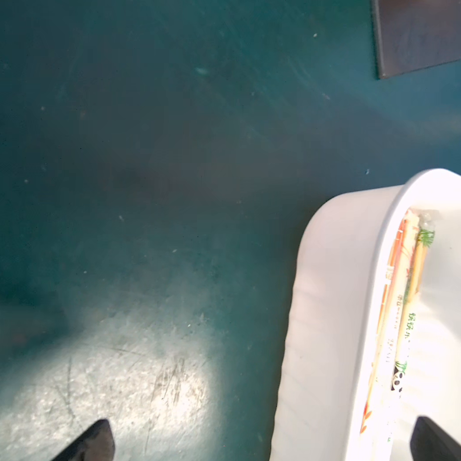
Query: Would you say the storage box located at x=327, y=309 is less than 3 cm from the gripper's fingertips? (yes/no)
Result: no
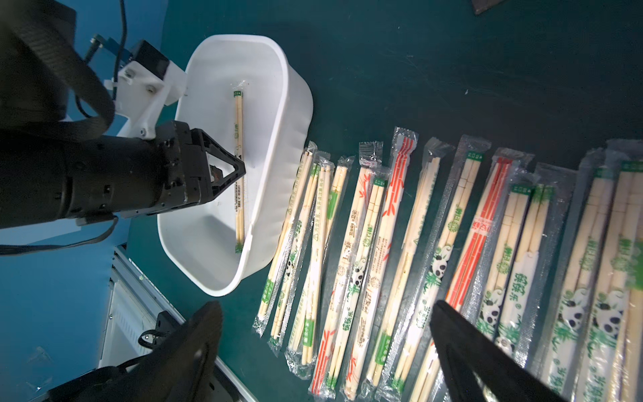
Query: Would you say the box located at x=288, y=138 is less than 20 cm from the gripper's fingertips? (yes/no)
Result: yes
